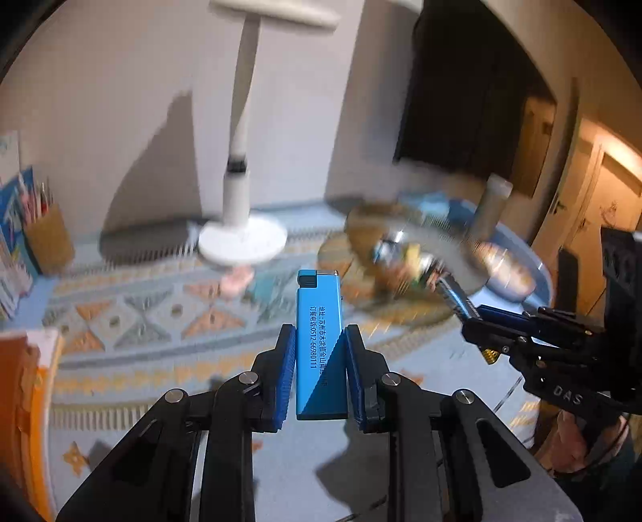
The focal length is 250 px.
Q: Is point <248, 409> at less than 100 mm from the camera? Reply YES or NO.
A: YES
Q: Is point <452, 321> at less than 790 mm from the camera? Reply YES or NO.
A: YES
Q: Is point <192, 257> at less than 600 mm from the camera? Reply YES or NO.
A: YES
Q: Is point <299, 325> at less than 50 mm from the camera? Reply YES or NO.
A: NO
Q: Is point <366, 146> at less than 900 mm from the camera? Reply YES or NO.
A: YES
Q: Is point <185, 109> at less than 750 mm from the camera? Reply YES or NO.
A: YES
